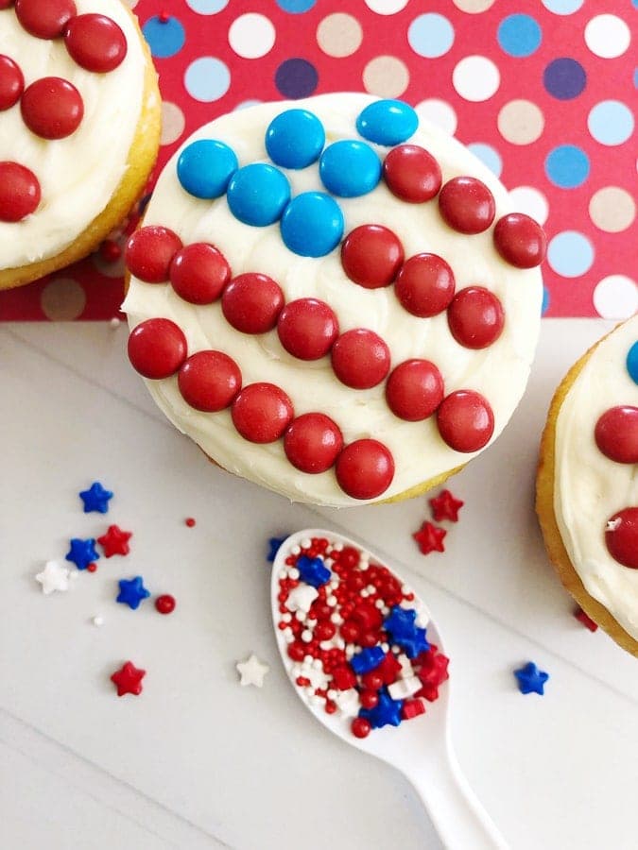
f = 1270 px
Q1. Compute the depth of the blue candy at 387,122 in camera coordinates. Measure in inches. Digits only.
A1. 8.7

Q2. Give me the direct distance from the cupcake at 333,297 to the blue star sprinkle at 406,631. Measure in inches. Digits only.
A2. 2.7

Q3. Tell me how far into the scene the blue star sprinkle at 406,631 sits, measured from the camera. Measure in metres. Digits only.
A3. 0.244

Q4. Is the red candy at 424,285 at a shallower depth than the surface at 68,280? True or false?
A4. True

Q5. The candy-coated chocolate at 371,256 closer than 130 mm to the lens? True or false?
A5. False

